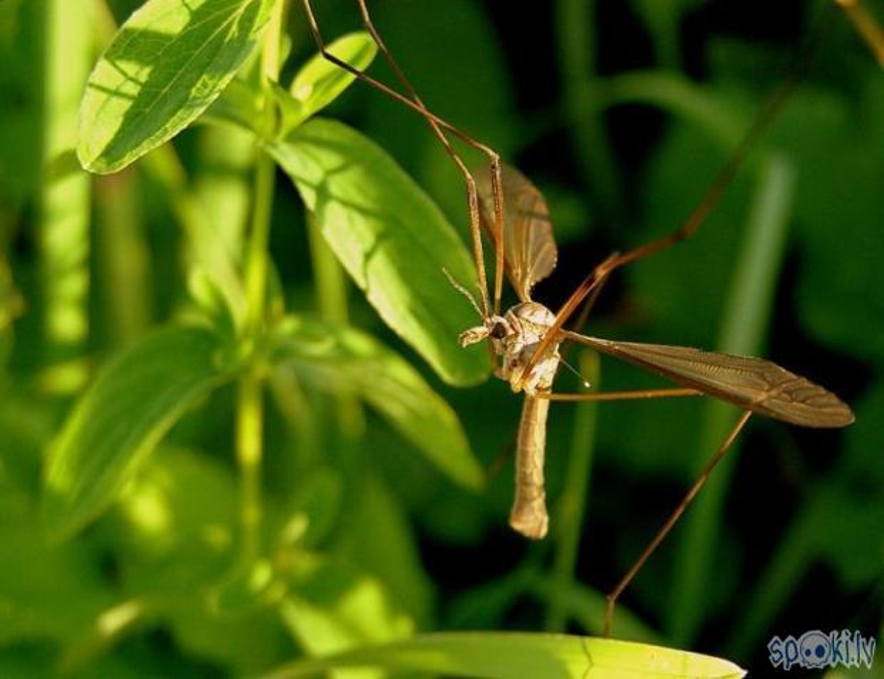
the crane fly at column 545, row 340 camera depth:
12.4 cm
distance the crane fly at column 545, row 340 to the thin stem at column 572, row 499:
3.0 cm
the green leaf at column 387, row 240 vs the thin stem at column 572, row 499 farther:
the thin stem
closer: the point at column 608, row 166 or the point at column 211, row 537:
the point at column 211, row 537
